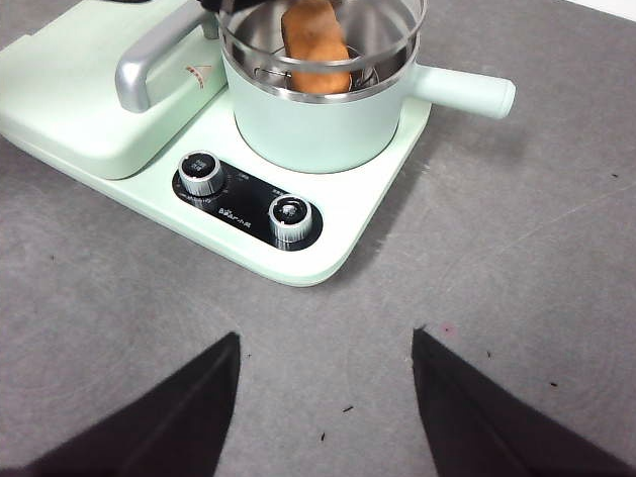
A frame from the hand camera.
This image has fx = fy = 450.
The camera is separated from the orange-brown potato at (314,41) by 0.357 meters.
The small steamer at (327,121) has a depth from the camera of 0.340 meters.
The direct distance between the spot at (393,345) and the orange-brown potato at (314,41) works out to 0.251 meters.
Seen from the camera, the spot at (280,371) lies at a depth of 0.360 meters.
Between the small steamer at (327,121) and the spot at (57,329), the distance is 0.272 meters.
